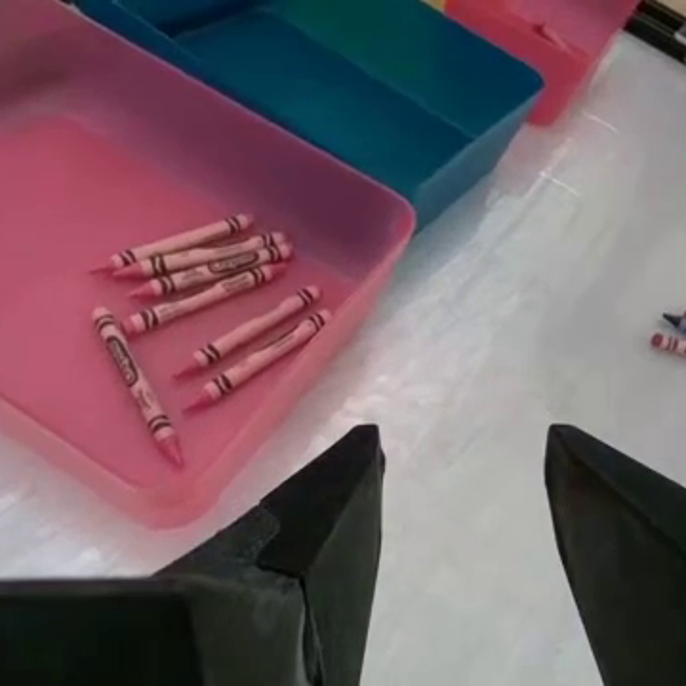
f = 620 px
remaining fingertip advance to the red crayon at (155, 416) ... 146 millimeters
the red crayon at (155, 416) horizontal offset from tool tip ... 121 millimeters to the left
